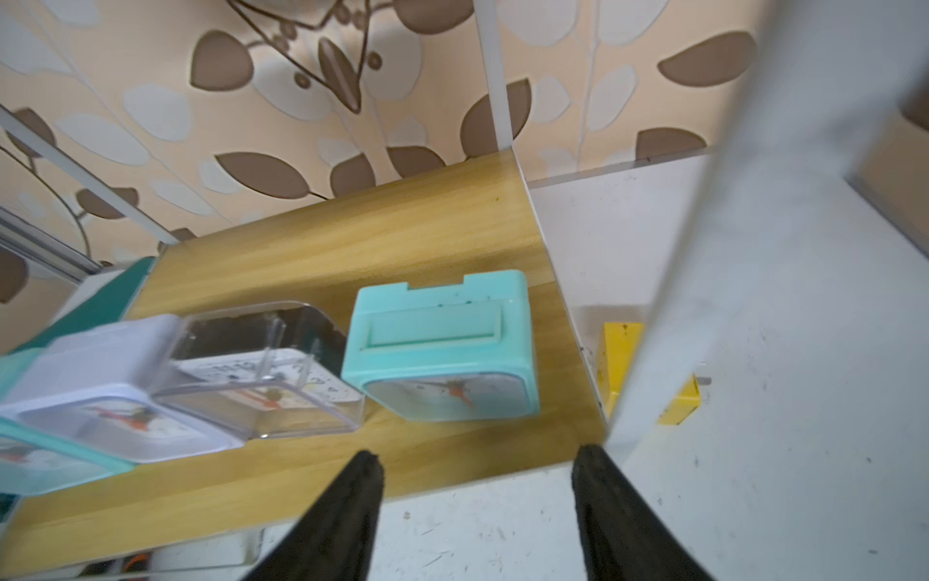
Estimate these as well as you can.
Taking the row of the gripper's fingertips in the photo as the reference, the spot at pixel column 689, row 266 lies above it.
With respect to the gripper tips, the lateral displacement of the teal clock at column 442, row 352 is 1 centimeter to the left.
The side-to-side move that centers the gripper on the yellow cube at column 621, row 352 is 11 centimeters to the right.
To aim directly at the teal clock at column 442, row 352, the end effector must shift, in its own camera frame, up.
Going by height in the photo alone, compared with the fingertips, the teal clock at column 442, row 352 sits higher.
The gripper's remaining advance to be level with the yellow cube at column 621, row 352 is 14 centimeters.
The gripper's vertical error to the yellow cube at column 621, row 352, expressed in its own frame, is 7 centimeters down.
